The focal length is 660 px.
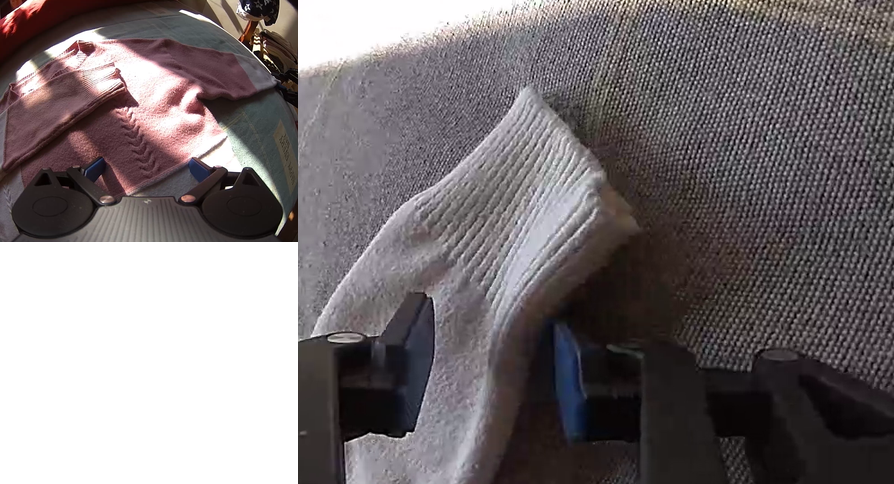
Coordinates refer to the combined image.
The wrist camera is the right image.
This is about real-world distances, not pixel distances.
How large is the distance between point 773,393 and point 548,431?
0.252 feet

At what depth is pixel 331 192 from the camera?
23.8 centimetres

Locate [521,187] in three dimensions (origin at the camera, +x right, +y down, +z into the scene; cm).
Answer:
(-1.9, -1.4, 16.7)

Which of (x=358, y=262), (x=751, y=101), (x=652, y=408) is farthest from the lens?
(x=358, y=262)

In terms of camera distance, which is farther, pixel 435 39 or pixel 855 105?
pixel 435 39

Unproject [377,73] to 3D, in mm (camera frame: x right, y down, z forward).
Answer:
(-82, -63, 238)

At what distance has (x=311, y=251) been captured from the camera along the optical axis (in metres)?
0.245

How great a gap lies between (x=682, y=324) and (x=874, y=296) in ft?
0.137

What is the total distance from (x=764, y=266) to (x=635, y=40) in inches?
2.56

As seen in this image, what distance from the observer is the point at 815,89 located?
0.125 metres

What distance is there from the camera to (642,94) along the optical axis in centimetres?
15.4

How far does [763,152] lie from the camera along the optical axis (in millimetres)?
131

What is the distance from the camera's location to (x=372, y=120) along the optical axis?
0.230 metres

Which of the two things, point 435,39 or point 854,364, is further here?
point 435,39

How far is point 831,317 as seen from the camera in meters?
0.116

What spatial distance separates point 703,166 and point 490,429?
0.251 ft

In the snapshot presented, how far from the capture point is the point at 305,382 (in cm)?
8.2
